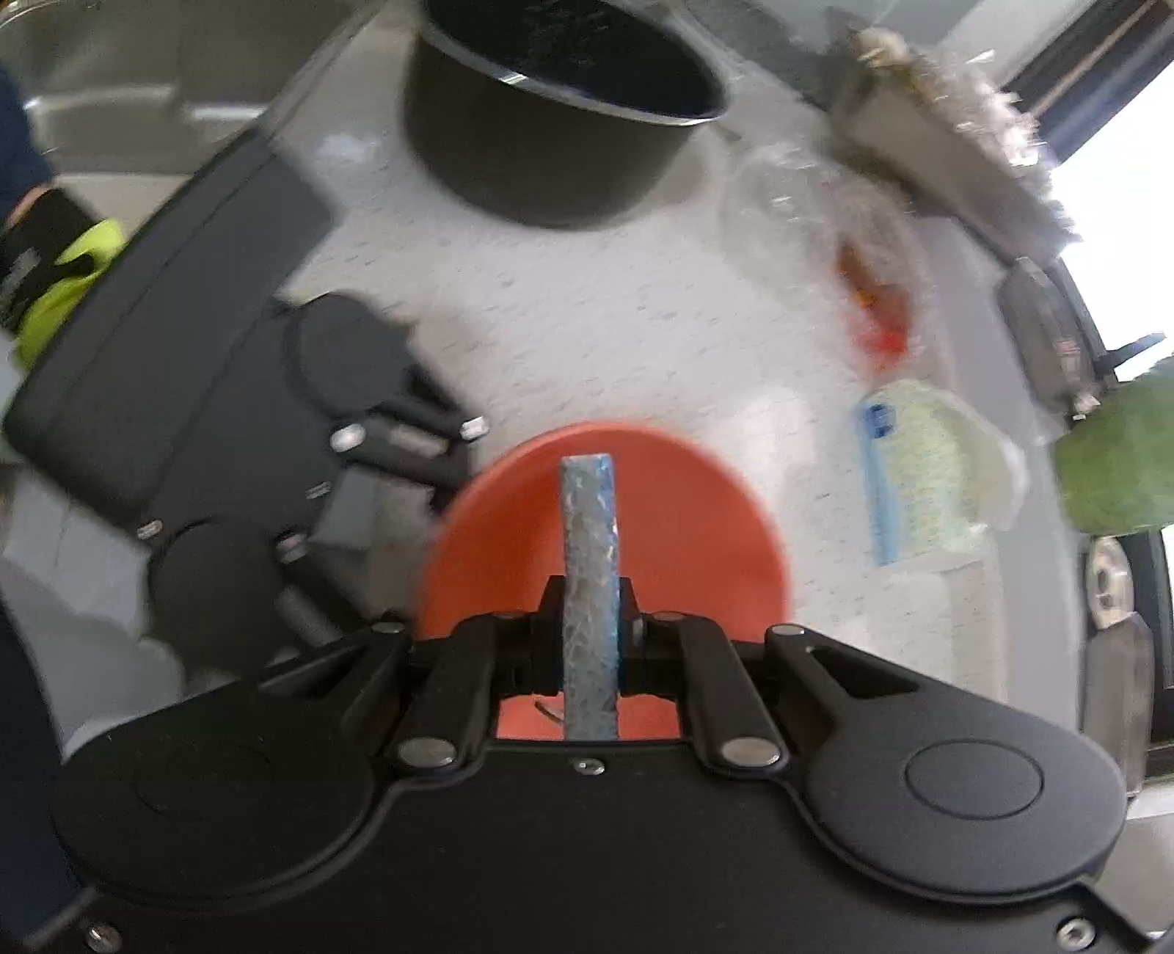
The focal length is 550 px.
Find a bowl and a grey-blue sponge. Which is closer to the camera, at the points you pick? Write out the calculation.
Bowl: at (683, 529), depth ≈ 21.6 cm
Grey-blue sponge: at (589, 580), depth ≈ 10.0 cm
Compare the depths: 10.0 < 21.6
Closer to the camera: grey-blue sponge
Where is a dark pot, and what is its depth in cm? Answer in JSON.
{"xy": [558, 111], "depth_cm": 22.4}
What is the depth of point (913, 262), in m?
0.39
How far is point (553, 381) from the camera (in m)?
0.28
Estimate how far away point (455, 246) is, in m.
0.29
